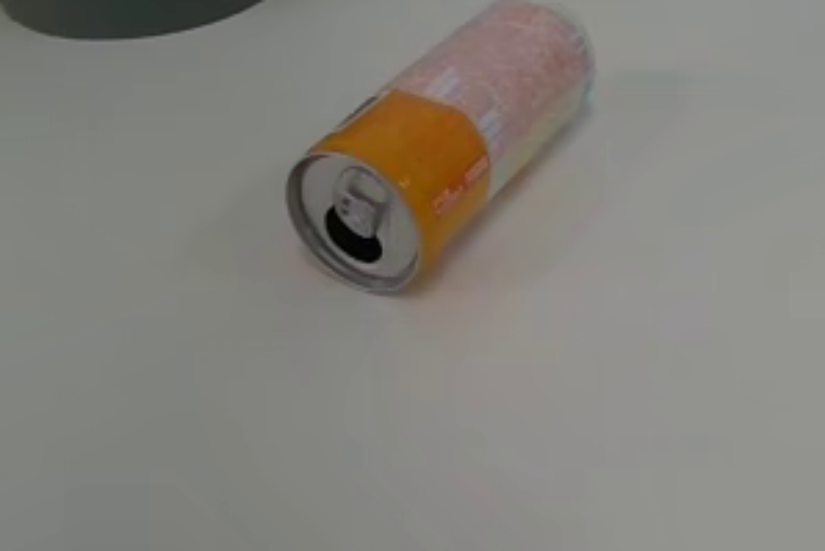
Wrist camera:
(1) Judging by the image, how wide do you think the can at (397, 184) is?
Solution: About 0.051 meters.
